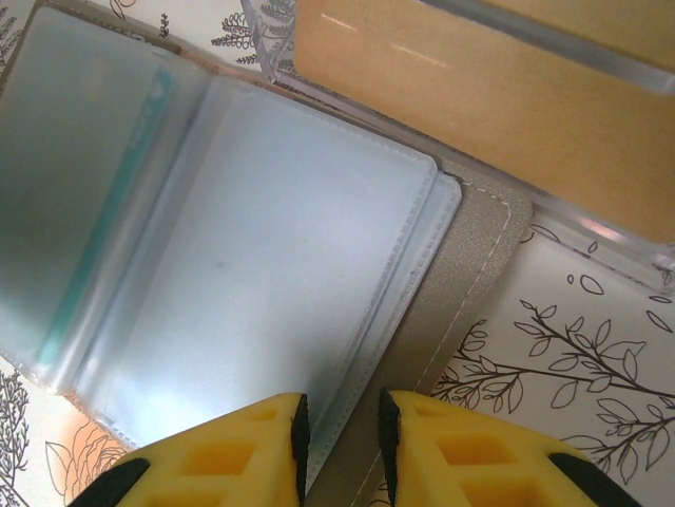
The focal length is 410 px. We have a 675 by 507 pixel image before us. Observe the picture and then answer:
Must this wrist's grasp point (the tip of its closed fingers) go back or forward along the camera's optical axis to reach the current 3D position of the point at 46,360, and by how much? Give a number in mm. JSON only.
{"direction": "forward", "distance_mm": 18}

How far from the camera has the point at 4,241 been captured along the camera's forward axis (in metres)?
0.12

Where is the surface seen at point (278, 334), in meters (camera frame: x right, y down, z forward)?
(-0.014, 0.019, 0.095)

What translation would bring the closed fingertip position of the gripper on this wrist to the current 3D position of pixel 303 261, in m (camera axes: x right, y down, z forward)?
(-0.010, -0.034, 0.000)

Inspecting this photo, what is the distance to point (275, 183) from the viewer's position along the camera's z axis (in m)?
0.10

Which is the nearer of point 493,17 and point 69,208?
point 493,17

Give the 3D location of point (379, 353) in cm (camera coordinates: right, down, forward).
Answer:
(0.8, 2.2, 9.0)

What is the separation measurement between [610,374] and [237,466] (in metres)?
0.08

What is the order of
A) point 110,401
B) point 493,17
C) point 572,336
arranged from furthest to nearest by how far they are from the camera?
point 110,401, point 572,336, point 493,17

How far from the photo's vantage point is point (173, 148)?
0.11 meters

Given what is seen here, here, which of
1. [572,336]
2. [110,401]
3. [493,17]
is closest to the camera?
[493,17]

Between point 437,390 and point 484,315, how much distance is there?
0.02 m

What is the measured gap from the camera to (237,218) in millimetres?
99

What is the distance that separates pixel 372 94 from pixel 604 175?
0.05 metres

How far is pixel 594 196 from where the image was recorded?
0.256 ft

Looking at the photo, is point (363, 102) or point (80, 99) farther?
point (80, 99)

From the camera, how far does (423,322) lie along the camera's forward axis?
0.09 meters

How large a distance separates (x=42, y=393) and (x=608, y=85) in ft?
0.53

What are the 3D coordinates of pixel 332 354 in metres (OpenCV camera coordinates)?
(-0.002, 0.022, 0.091)

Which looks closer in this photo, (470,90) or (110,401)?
(470,90)

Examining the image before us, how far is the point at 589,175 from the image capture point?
76 millimetres

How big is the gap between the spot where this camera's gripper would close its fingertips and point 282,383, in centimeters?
1.6

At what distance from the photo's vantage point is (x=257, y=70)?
0.358 feet

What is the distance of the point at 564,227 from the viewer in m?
0.09

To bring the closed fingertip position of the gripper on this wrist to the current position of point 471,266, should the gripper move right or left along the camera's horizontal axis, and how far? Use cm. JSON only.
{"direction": "right", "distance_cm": 2.7}

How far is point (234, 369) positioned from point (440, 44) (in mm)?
82

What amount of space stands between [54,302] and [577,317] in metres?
0.13
